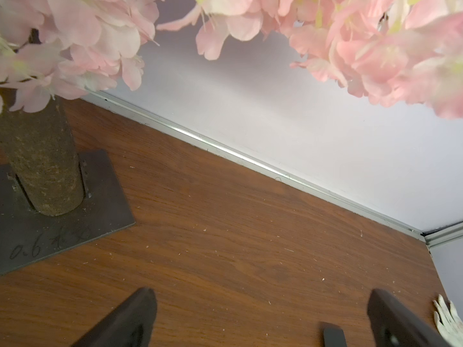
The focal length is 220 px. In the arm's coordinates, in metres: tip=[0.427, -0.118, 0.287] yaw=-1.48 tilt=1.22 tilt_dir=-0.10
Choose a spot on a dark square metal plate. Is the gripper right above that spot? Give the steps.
Dark square metal plate: pixel (28, 236)
Where the gripper would land: (167, 336)
Offset right in the picture ≈ -0.189 m
Offset up in the picture ≈ 0.087 m
Picture right, in the arm's axes = (cos(yaw), sin(yaw)) = (cos(-1.48), sin(-1.48)) = (0.091, -0.996)
Picture up, in the arm's axes = (-sin(yaw), cos(yaw)) = (0.996, 0.091)
Move = offset right × picture right + offset up × picture up = -0.189 × (0.091, -0.996) + 0.087 × (0.996, 0.091) = (0.069, 0.196) m
Goal = tip + move = (0.427, -0.118) + (0.069, 0.196) = (0.496, 0.078) m
Distance to move = √(0.069² + 0.196²) = 0.208 m
Lined up (within 0.02 m)? 0.208 ≥ 0.02, so no
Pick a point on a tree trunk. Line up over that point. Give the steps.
Tree trunk: pixel (32, 136)
Where the gripper would land: (167, 336)
Offset right in the picture ≈ -0.163 m
Offset up in the picture ≈ 0.113 m
Picture right, in the arm's axes = (cos(yaw), sin(yaw)) = (cos(-1.48), sin(-1.48)) = (0.091, -0.996)
Picture up, in the arm's axes = (-sin(yaw), cos(yaw)) = (0.996, 0.091)
Move = offset right × picture right + offset up × picture up = -0.163 × (0.091, -0.996) + 0.113 × (0.996, 0.091) = (0.098, 0.173) m
Goal = tip + move = (0.427, -0.118) + (0.098, 0.173) = (0.525, 0.055) m
Distance to move = √(0.098² + 0.173²) = 0.199 m
Lined up to begin with (within 0.02 m)? 0.199 ≥ 0.02, so no
